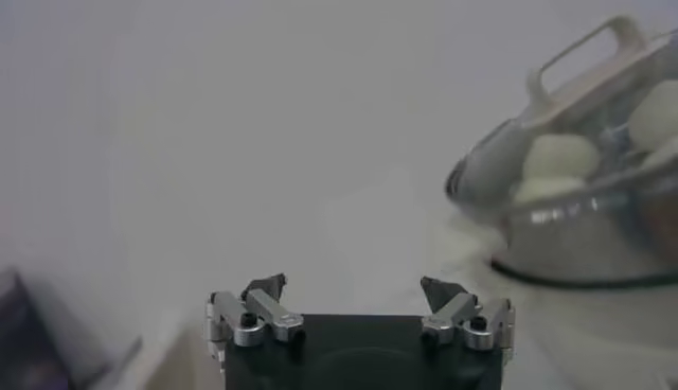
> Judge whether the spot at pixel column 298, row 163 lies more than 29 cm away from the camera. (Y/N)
Y
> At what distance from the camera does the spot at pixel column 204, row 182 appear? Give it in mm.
I'd say 491 mm.
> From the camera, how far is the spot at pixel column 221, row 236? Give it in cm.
The spot at pixel column 221, row 236 sits about 49.8 cm away.
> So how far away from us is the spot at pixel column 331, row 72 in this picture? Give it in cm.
I'd say 46.7 cm.
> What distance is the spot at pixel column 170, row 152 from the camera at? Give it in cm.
The depth is 48.9 cm.
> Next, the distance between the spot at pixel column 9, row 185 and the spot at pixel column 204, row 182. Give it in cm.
About 29.3 cm apart.
